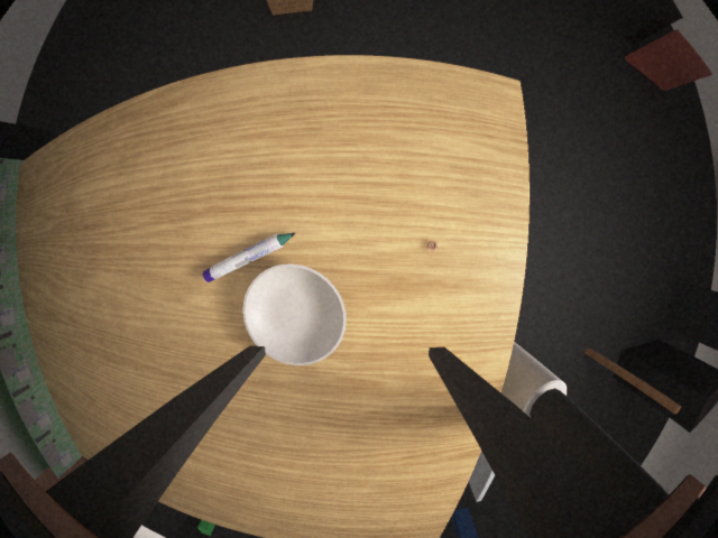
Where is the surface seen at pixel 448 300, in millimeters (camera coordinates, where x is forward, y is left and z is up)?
(311, -107, -38)

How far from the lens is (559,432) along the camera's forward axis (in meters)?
0.238

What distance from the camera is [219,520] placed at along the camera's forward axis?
408mm

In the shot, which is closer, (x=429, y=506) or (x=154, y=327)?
(x=154, y=327)

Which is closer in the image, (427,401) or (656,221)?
(427,401)

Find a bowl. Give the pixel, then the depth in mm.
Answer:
(294, 314), 311 mm

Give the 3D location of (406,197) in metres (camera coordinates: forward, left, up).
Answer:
(0.294, -0.053, 0.080)

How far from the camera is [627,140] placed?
1078mm

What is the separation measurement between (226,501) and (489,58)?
2054 mm

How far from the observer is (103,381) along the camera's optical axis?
1.139ft

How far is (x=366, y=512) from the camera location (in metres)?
0.380

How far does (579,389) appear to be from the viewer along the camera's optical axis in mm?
1354

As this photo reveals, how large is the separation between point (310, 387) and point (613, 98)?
7.940 ft

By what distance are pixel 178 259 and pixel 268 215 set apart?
0.473 feet

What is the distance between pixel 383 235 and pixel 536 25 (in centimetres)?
204.8

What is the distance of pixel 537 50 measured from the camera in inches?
40.11

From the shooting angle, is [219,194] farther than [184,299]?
No

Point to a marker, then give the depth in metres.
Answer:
(246,256), 0.289 metres

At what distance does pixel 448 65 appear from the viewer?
26.5 centimetres
